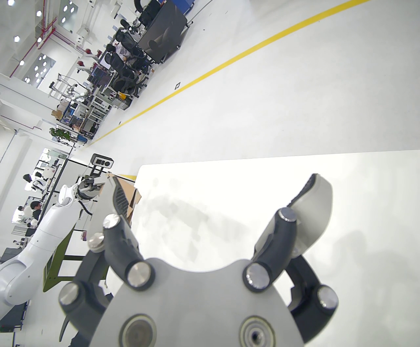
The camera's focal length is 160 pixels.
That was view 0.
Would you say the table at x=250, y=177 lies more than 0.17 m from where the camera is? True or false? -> True
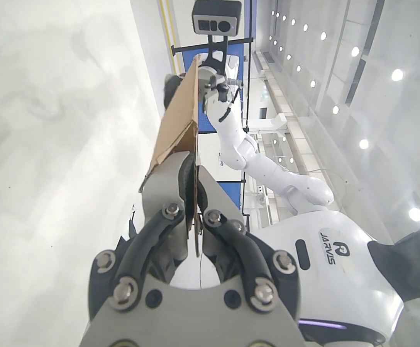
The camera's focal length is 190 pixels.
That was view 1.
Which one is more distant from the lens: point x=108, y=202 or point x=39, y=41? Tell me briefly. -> Point x=108, y=202, I'd say.
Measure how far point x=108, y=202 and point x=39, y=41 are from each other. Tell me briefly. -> roughly 0.321 m
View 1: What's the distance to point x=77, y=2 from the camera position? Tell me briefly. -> Roughly 0.292 m.
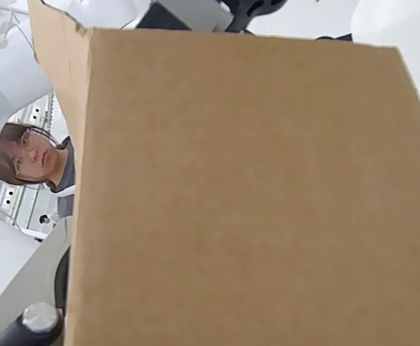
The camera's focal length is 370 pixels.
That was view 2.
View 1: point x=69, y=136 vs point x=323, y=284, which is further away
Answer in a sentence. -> Point x=323, y=284 is the more distant one.
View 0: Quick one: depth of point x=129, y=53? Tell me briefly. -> 2.955 m or so.
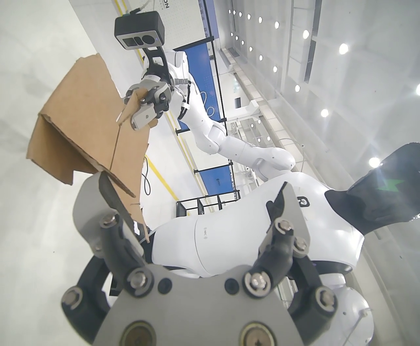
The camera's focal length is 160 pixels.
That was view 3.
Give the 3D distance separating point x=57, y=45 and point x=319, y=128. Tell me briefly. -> Approximately 5.409 m.
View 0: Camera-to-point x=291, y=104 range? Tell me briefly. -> Approximately 1.073 m.
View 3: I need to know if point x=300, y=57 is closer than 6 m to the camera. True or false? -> True
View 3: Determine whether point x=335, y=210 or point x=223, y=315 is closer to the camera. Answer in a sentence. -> Point x=223, y=315 is closest.
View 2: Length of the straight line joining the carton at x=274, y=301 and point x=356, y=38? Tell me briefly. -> Estimated: 0.560 m.
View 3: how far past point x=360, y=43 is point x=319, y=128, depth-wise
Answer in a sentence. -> Point x=319, y=128 sits 1.544 m further back.
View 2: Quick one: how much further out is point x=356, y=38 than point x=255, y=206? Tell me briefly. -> 0.486 m farther.
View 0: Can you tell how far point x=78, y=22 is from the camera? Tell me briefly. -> Maybe 4.711 m.
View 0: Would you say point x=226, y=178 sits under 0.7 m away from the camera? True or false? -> True
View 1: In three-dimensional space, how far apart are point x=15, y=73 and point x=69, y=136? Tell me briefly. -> About 0.118 m, straight-line.
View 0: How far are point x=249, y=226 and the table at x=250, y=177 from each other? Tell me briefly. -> roughly 0.115 m
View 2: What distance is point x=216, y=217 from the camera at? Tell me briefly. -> Looks like 0.068 m.
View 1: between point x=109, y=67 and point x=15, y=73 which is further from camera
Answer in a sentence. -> Point x=109, y=67 is the more distant one.
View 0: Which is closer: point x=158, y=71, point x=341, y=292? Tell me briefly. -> Should be point x=341, y=292.
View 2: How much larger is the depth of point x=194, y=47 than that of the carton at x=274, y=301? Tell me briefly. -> 0.028 m farther.
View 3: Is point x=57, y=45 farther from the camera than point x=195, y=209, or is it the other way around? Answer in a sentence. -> Point x=195, y=209 is deeper.
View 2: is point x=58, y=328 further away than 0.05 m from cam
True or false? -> True
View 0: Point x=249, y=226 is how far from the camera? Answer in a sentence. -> The depth is 0.352 m.
